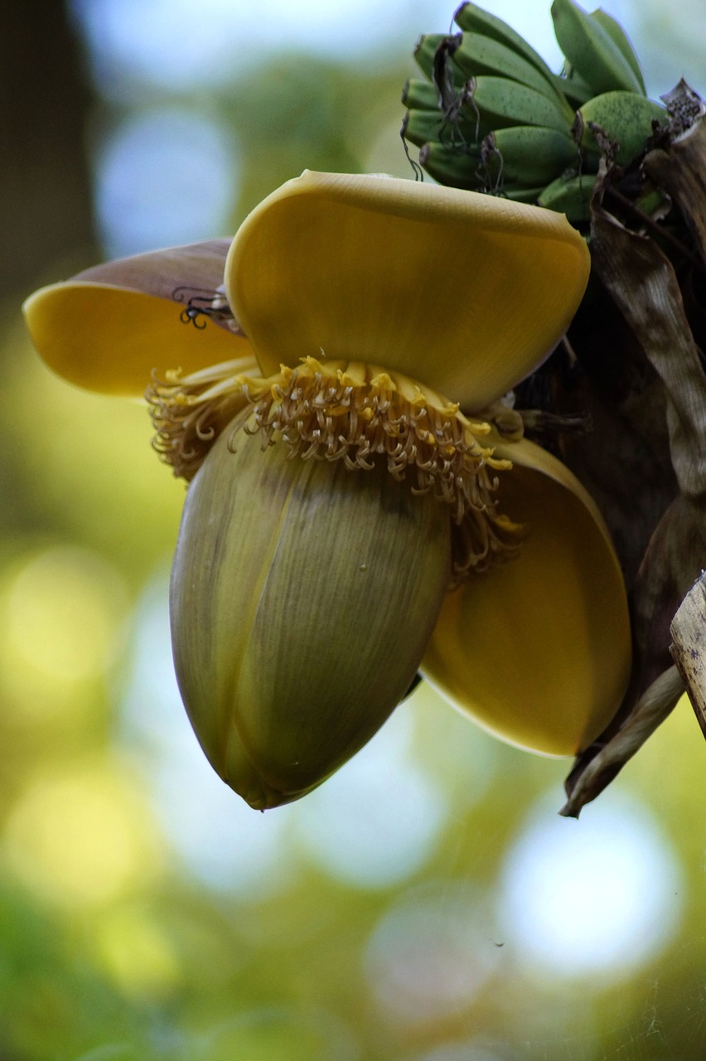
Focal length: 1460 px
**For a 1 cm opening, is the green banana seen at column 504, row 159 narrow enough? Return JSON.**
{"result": false}

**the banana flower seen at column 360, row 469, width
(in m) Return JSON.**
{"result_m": 0.194}

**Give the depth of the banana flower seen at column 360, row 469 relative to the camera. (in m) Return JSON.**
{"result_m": 0.479}

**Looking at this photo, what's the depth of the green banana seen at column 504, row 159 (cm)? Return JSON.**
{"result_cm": 52.7}

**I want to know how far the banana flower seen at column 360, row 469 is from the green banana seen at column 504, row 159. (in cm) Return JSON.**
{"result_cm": 13.4}

